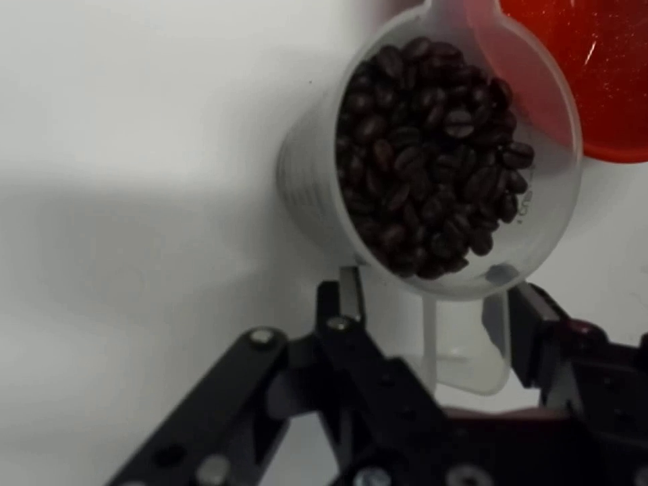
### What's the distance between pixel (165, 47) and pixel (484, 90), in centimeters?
12.5 cm

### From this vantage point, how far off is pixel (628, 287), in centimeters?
27.6 cm

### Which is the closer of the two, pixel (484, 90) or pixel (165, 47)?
Pixel (484, 90)

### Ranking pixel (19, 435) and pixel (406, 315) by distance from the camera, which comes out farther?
Pixel (406, 315)

